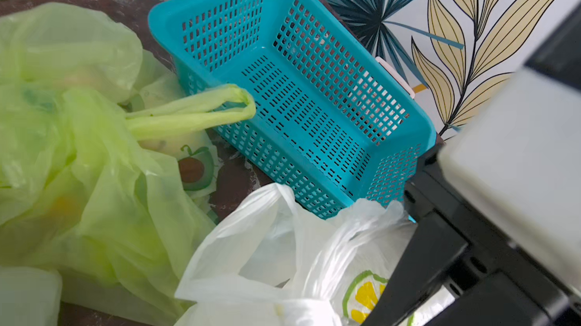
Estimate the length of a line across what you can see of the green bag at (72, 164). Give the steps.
Real span ≈ 17.9 cm
Edge pixels: (36, 266), (123, 25)
Span in pixels = √((123 - 36)² + (266 - 25)²) = 256 px
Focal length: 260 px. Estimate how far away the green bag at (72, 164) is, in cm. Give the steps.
Depth = focal length × real span / span in pixels = 260 × 17.9 / 256 = 18.2 cm
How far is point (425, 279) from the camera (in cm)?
11.0
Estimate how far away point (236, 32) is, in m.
0.373
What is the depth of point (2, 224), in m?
0.165
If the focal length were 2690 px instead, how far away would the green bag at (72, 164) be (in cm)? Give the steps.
Depth = focal length × real span / span in pixels = 2690 × 17.9 / 256 = 188.1 cm
